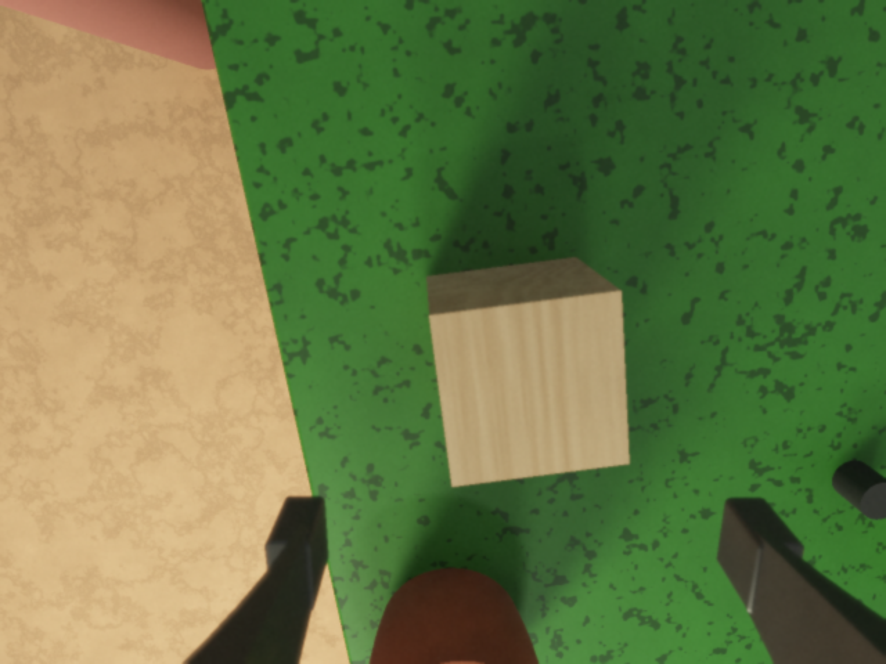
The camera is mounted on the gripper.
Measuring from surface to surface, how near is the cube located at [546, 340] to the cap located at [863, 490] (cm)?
12
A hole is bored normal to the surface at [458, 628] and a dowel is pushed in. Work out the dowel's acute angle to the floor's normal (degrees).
88
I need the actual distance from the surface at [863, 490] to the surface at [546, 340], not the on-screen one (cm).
17
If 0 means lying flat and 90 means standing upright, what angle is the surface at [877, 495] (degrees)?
0
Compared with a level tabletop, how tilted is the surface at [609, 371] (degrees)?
0
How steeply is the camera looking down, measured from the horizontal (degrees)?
73
